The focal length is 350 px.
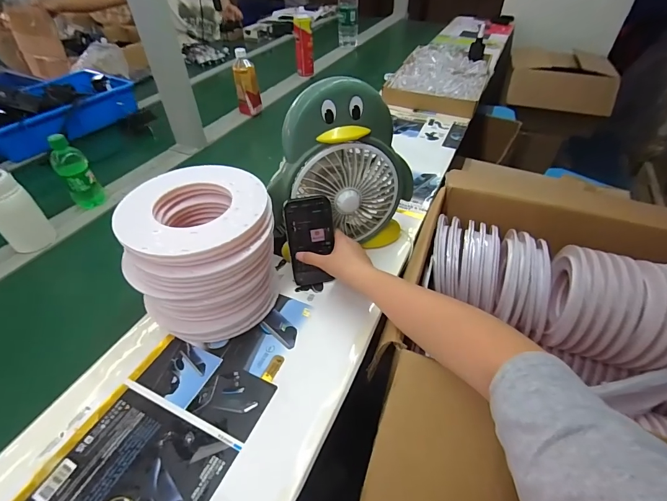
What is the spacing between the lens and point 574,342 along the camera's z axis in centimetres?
63.0

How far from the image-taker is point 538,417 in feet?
0.896

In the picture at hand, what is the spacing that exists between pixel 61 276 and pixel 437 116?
108.8cm

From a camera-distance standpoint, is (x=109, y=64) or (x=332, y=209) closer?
(x=332, y=209)

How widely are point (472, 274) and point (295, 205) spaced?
344 mm

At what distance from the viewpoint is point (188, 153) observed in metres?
0.937

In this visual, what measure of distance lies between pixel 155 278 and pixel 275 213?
0.201 meters

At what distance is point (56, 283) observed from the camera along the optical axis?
70.2 centimetres

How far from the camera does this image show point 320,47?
2301mm

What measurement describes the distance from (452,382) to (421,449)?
9.3cm

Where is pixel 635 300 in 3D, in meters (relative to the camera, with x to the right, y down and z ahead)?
(0.499, 0.083, 0.580)

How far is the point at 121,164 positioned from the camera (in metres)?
1.009

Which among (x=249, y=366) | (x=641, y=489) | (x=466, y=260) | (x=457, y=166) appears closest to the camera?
(x=641, y=489)

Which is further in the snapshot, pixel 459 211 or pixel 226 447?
pixel 459 211

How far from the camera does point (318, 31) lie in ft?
7.351

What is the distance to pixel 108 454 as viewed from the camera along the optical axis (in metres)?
0.420

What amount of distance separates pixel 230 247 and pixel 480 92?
1.098m

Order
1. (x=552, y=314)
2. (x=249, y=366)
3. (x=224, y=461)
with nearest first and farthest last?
(x=224, y=461) < (x=249, y=366) < (x=552, y=314)

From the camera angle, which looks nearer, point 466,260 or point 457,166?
point 466,260

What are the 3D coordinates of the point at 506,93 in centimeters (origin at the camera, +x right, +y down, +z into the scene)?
(103.9, -94.3, 210.2)

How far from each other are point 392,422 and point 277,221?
0.337 metres

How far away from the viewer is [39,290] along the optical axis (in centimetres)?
67.4

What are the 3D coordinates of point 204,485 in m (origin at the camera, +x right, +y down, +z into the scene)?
(-0.145, 0.265, 0.394)
